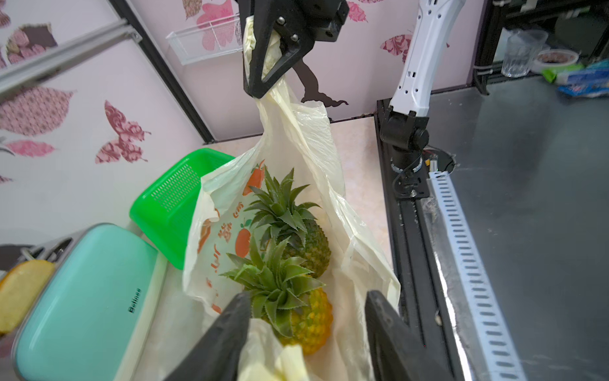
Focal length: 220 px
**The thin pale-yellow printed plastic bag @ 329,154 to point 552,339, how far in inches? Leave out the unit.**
14.6

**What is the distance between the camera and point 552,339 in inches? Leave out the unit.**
11.7

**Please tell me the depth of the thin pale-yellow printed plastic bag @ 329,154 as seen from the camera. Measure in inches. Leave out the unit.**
10.9

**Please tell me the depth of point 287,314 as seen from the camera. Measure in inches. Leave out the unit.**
10.0

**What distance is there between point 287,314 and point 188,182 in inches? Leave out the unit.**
23.2

